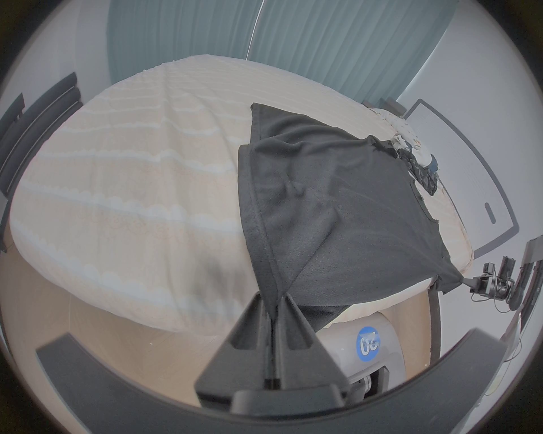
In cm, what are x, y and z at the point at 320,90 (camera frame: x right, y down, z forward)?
(29.0, -74.7, 67.4)

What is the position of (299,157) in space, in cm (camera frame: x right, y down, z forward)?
(4.4, -9.4, 21.9)

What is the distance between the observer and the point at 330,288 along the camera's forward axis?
0.134 meters

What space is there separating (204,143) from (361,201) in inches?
10.18

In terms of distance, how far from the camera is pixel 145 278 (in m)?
0.096

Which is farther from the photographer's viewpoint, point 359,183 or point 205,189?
point 359,183

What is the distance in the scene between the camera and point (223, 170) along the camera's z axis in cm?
17.4

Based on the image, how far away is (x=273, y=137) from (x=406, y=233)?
0.302 m

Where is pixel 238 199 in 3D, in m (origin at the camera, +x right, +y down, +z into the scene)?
(-0.037, -0.020, 0.161)

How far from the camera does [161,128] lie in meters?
0.174

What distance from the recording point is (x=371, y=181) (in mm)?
265

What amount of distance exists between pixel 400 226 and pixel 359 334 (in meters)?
0.285

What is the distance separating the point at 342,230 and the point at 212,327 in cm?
17.9

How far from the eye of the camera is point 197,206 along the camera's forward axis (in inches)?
5.55

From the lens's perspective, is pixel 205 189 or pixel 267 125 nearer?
pixel 205 189

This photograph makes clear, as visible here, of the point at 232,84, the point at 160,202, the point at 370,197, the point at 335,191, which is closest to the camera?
the point at 160,202

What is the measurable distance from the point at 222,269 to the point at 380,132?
3.097 ft

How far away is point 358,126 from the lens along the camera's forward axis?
492 mm

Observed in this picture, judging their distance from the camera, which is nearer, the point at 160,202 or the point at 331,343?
the point at 160,202

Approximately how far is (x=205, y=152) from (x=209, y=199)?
0.263ft

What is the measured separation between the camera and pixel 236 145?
0.667 feet

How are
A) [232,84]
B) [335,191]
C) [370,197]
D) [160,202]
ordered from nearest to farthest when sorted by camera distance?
[160,202] → [335,191] → [370,197] → [232,84]

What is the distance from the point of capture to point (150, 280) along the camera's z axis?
0.097 meters
